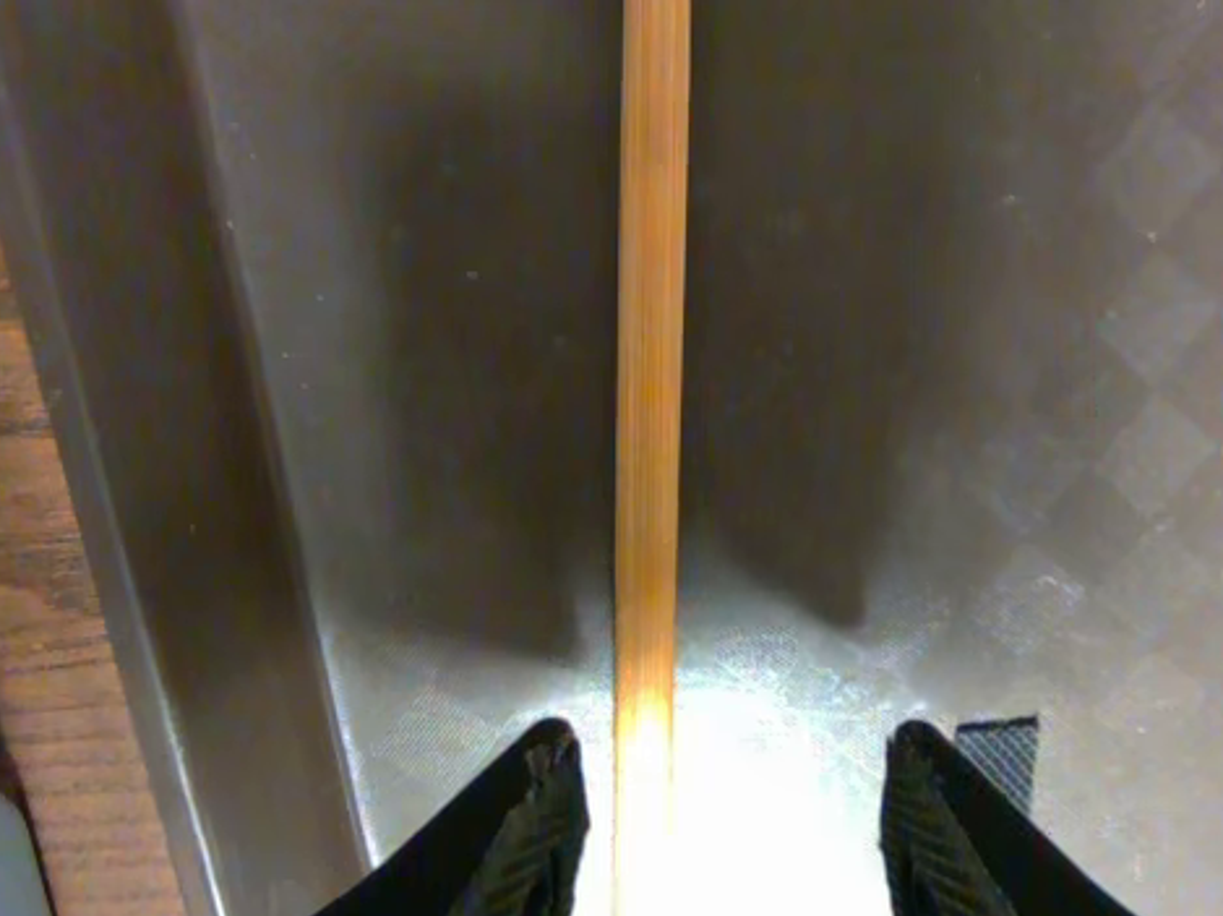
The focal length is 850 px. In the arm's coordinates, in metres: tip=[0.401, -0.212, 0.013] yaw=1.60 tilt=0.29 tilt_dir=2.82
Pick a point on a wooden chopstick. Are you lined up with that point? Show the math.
Wooden chopstick: at (653, 311)
Spot straight below the gripper: (702, 707)
Error right in the image ≈ -0.007 m
Error up in the image ≈ 0.051 m
Image right, in the arm's axes = (cos(yaw), sin(yaw)) = (cos(1.60), sin(1.60)) = (-0.029, 1.000)
Image up, in the arm's axes = (-sin(yaw), cos(yaw)) = (-1.000, -0.029)
Move = error right × image right + error up × image up = -0.007 × (-0.029, 1.000) + 0.051 × (-1.000, -0.029) = (-0.051, -0.008) m
New position = tip + move = (0.401, -0.212) + (-0.051, -0.008) = (0.350, -0.220) m
Distance to move = √((-0.051)² + (-0.008)²) = 0.052 m
Lined up (within 0.02 m)? 0.052 ≥ 0.02, so no
